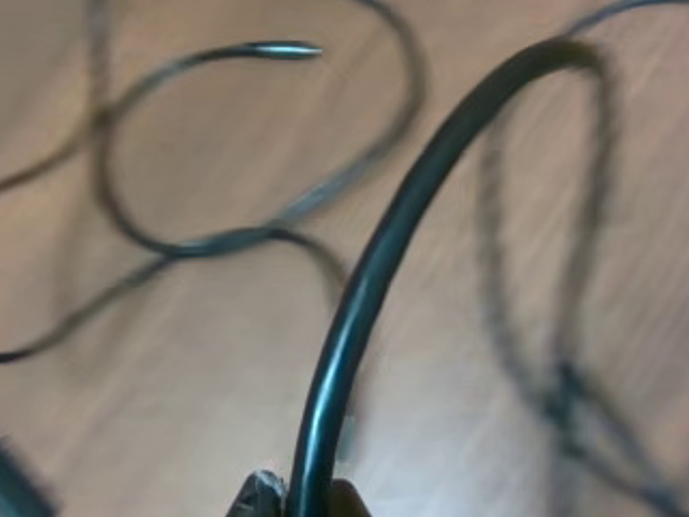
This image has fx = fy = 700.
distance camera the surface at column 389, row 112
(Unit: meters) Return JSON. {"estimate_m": 0.343}
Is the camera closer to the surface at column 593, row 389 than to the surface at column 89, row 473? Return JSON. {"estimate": true}
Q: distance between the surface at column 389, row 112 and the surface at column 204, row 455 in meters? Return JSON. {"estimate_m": 0.184}
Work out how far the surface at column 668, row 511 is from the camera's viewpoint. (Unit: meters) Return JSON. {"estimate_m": 0.255}
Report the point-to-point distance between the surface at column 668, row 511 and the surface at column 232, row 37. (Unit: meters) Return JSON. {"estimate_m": 0.309}
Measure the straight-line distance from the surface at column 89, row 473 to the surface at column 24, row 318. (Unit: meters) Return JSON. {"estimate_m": 0.093}
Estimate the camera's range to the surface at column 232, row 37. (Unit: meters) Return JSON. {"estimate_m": 0.386}
